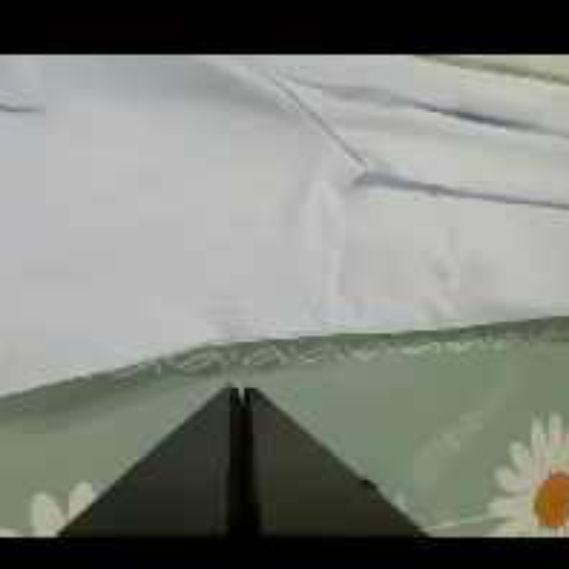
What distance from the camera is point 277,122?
0.361m

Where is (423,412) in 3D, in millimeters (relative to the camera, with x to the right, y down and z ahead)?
(83, 76, 412)

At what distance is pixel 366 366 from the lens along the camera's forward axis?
39.2 centimetres

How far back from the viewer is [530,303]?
451 mm

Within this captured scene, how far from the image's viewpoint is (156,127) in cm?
33.0

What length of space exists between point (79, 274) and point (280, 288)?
0.345ft

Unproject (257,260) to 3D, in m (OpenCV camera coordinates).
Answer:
(-0.014, -0.013, 0.357)

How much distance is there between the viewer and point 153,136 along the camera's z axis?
0.330 meters

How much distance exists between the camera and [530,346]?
0.453 metres

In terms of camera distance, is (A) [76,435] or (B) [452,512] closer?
(A) [76,435]

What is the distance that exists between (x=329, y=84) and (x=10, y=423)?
0.235 meters

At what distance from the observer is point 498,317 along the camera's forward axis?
439 millimetres

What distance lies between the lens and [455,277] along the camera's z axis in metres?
0.420

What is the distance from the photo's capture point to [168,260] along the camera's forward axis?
33.4 cm

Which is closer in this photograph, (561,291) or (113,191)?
(113,191)

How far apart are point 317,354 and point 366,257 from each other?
6.2cm

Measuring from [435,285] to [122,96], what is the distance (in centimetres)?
20.9

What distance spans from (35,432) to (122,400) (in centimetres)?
4.2

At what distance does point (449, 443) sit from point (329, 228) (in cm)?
15.6

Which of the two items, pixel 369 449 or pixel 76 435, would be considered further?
pixel 369 449

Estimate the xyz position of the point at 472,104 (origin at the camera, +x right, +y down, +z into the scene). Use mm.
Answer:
(113, -108, 423)
